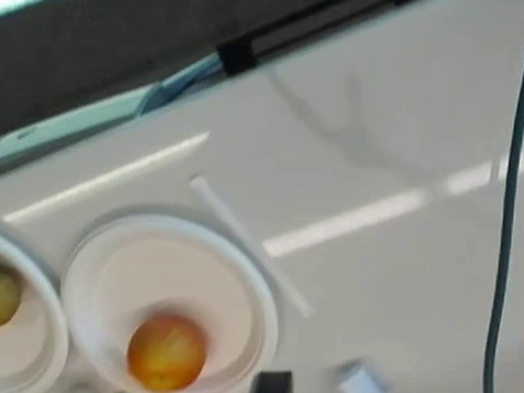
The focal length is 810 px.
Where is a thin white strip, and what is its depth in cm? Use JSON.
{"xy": [200, 182], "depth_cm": 76.2}
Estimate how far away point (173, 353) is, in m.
0.797
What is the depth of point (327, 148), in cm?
73.5
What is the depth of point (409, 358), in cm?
83.6
